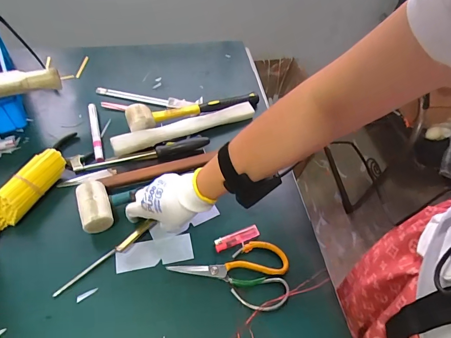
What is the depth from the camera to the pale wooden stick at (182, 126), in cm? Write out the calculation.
Opposite edges: (112, 147), (254, 110)
Actual size parallel to the image plane: about 29.4 cm
Size in the image = sqrt((254 - 112)^2 + (147 - 110)^2) = 147 px
Focal length: about 330 px
Distance = focal length * actual size / size in the image = 330 * 29.4 / 147 = 66.0 cm
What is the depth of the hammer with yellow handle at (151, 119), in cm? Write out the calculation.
Opposite edges: (126, 119), (258, 95)
Actual size parallel to the image plane: about 27.9 cm
Size in the image = sqrt((258 - 126)^2 + (119 - 95)^2) = 134 px
Distance = focal length * actual size / size in the image = 330 * 27.9 / 134 = 68.7 cm
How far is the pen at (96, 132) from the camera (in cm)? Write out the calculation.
Opposite edges: (91, 103), (100, 161)
Actual size parallel to the image plane: about 11.6 cm
Size in the image = sqrt((100 - 91)^2 + (161 - 103)^2) = 59 px
Distance = focal length * actual size / size in the image = 330 * 11.6 / 59 = 64.9 cm
